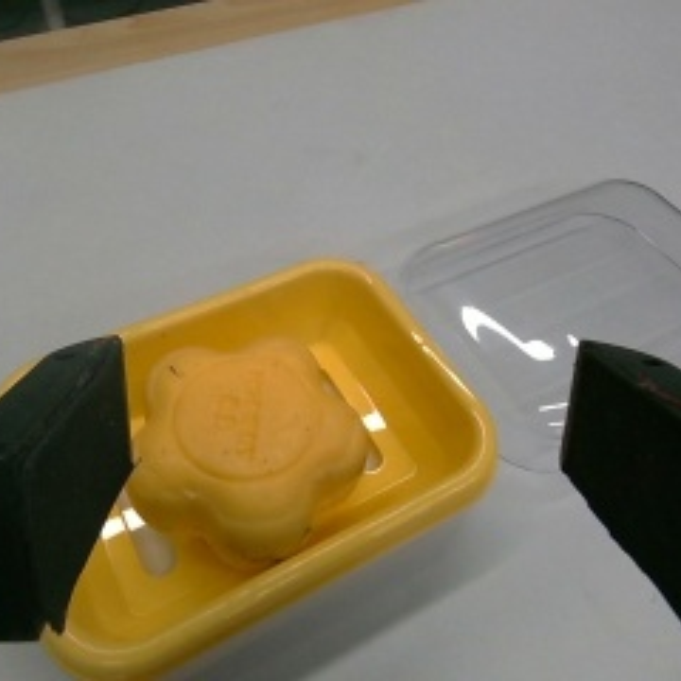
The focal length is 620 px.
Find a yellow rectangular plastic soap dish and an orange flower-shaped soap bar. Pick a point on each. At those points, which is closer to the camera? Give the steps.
Yellow rectangular plastic soap dish: pixel (424, 384), depth ~ 18.9 cm
Orange flower-shaped soap bar: pixel (251, 432), depth ~ 15.7 cm
Comparison: 15.7 < 18.9
Closer to the camera: orange flower-shaped soap bar
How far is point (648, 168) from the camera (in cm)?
30.7
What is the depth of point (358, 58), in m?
0.35
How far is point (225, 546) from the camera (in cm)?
14.9
